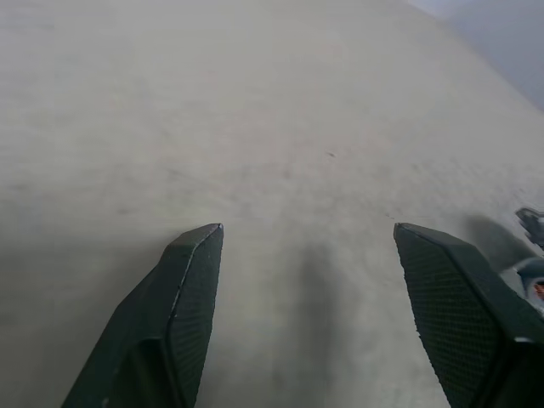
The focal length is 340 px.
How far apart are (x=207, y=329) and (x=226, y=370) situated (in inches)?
0.41

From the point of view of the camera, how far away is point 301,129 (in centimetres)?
16.3

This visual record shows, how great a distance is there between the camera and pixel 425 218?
0.163 m

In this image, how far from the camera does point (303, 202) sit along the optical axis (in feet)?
0.433

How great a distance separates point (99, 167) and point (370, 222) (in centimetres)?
10.4

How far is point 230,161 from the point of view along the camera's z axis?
0.130 meters

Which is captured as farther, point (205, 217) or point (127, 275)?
point (205, 217)

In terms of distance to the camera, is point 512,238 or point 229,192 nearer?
point 229,192

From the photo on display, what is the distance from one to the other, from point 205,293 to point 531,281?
0.134m

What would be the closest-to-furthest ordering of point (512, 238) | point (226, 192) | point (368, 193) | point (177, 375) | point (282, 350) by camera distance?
point (177, 375)
point (282, 350)
point (226, 192)
point (368, 193)
point (512, 238)

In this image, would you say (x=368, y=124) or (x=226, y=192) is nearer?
(x=226, y=192)

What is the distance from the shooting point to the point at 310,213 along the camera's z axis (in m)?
0.130

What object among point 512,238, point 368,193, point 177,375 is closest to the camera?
point 177,375

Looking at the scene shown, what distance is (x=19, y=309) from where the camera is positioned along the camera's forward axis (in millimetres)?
72

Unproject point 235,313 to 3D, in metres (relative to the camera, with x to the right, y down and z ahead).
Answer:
(-0.010, 0.029, 0.090)

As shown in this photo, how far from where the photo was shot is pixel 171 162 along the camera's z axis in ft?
0.383

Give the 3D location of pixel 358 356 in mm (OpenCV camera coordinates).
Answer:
(26, 45, 99)

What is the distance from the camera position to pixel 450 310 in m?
0.070

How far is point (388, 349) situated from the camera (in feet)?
0.343

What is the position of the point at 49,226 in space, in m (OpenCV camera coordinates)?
(-0.058, 0.005, 0.087)

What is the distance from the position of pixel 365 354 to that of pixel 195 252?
60 millimetres

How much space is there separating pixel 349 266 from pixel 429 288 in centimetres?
4.1

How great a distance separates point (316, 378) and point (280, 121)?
4.42 inches
